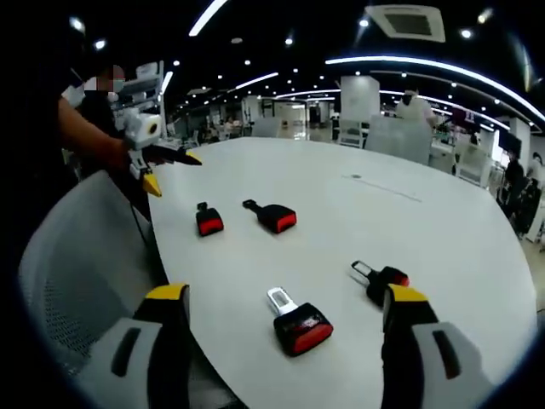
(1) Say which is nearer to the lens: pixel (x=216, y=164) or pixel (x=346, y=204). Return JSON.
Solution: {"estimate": "pixel (x=346, y=204)"}
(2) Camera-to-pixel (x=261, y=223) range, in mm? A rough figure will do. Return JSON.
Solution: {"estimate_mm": 358}
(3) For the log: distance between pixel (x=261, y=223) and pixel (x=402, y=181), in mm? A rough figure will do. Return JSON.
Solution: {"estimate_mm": 538}
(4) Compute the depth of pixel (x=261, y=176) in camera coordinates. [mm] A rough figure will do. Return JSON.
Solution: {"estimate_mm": 617}
